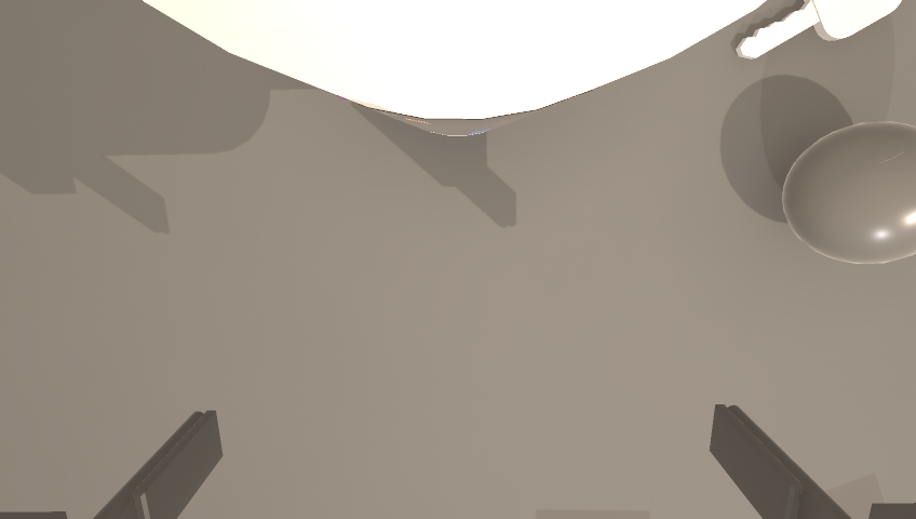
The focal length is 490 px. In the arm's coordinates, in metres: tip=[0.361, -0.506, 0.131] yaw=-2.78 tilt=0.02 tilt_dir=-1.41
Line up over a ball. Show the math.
Ball: pixel (857, 194)
Spot straight below the gripper: (462, 319)
Gap right in the picture ≈ 0.101 m
Gap up in the picture ≈ 0.045 m
Picture right, in the arm's axes = (cos(yaw), sin(yaw)) = (cos(-2.78), sin(-2.78)) = (-0.935, -0.354)
Picture up, in the arm's axes = (-sin(yaw), cos(yaw)) = (0.354, -0.935)
Move = gap right · picture right + gap up · picture up = 0.101 · (-0.935, -0.354) + 0.045 · (0.354, -0.935) = (-0.079, -0.078) m
Target = tip + move = (0.361, -0.506) + (-0.079, -0.078) = (0.282, -0.584) m
Distance to move = √((-0.079)² + (-0.078)²) = 0.111 m
Lined up before the move (within 0.02 m)? 0.111 ≥ 0.02, so no
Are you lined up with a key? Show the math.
Key: pixel (823, 21)
Spot straight below the gripper: (462, 319)
Gap right in the picture ≈ 0.107 m
Gap up in the picture ≈ 0.092 m
Picture right, in the arm's axes = (cos(yaw), sin(yaw)) = (cos(-2.78), sin(-2.78)) = (-0.935, -0.354)
Picture up, in the arm's axes = (-sin(yaw), cos(yaw)) = (0.354, -0.935)
Move = gap right · picture right + gap up · picture up = 0.107 · (-0.935, -0.354) + 0.092 · (0.354, -0.935) = (-0.067, -0.124) m
Target = tip + move = (0.361, -0.506) + (-0.067, -0.124) = (0.294, -0.630) m
Distance to move = √((-0.067)² + (-0.124)²) = 0.141 m
Lined up (within 0.02 m)? 0.141 ≥ 0.02, so no
